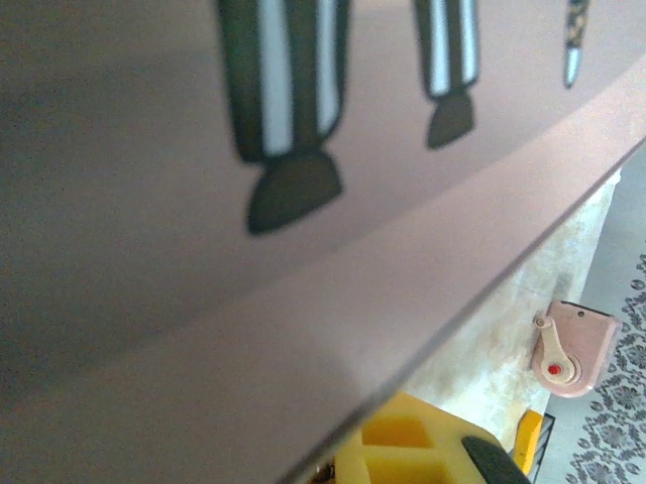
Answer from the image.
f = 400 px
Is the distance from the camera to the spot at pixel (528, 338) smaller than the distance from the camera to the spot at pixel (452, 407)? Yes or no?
No.
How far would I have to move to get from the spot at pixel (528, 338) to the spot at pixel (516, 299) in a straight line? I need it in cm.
7.8cm.
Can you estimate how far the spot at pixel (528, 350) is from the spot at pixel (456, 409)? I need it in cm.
14.2cm.
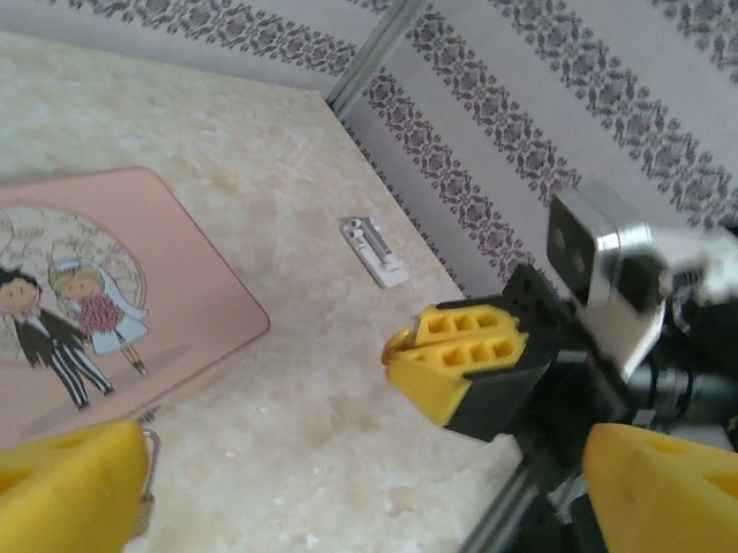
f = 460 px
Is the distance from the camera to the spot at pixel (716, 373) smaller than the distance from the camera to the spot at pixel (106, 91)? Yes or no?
Yes.
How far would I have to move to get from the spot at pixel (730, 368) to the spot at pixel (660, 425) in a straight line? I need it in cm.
4.3cm.
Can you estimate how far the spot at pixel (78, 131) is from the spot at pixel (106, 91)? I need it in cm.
8.8cm.
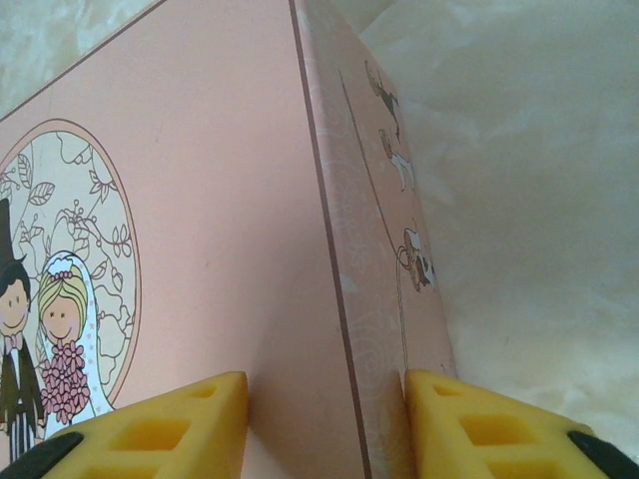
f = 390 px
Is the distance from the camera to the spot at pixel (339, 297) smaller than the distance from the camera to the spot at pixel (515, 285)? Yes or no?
Yes.
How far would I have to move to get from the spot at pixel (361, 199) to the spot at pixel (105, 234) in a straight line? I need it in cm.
8.0cm.
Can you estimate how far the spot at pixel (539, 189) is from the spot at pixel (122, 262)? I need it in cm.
14.2cm.
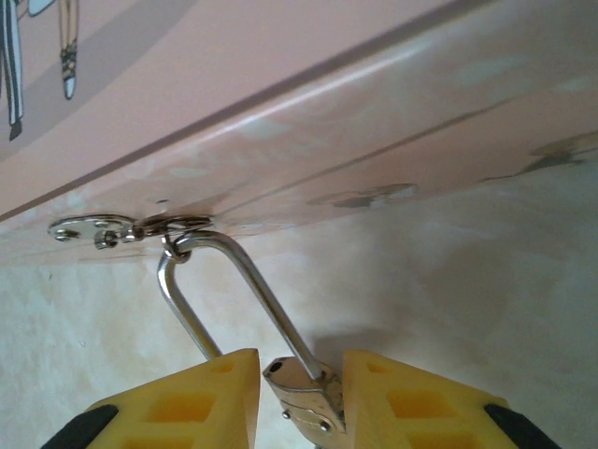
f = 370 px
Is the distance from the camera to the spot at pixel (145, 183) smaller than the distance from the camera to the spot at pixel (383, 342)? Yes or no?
Yes.
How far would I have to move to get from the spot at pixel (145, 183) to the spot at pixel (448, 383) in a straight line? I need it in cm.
6.7cm.
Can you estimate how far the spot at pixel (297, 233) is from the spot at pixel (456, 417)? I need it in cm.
8.7cm.
